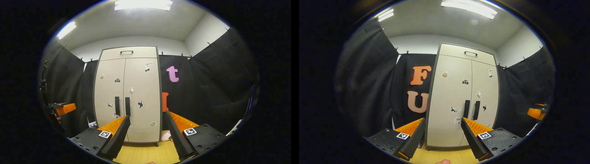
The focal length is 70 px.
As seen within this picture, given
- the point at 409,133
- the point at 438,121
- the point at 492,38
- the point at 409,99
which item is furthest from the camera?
the point at 492,38

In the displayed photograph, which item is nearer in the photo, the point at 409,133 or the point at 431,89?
the point at 409,133

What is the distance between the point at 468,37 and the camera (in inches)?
77.52

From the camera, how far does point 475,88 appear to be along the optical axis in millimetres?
460

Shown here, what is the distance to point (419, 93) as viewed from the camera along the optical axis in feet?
2.93

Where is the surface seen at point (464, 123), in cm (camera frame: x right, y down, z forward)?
(4.1, 8.8, 11.8)

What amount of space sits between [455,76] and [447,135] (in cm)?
45.7

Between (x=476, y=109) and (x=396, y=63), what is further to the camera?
(x=396, y=63)

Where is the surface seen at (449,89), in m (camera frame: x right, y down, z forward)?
(0.033, 0.043, 0.447)

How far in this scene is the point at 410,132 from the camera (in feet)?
0.25

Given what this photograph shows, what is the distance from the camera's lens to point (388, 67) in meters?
0.75

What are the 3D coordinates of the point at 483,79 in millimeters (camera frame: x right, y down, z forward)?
(290, -37, 479)

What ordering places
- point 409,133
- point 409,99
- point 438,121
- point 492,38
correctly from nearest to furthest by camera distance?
point 409,133
point 438,121
point 409,99
point 492,38

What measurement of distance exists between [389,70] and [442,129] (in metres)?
0.98

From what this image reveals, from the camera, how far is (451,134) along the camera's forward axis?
0.38 meters

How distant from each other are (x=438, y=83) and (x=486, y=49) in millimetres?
2650

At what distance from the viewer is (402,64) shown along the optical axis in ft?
3.14

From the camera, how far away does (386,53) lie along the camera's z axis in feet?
2.02

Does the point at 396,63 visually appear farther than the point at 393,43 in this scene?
No

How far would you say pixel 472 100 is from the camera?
1.441 ft

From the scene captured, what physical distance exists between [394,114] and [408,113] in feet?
0.74

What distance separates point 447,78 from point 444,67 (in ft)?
0.30

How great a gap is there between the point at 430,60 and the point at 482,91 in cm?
86.2
